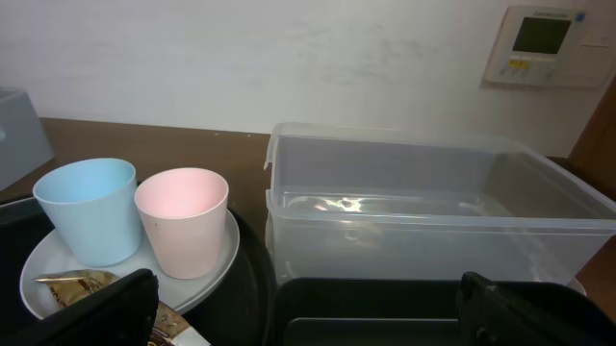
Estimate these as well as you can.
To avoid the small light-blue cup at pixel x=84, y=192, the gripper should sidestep right.
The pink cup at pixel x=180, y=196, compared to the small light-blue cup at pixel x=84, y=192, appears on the right side in the image.
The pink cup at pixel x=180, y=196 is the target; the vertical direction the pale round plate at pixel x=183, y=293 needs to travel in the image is up.
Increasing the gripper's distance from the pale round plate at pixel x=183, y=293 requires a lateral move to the right.
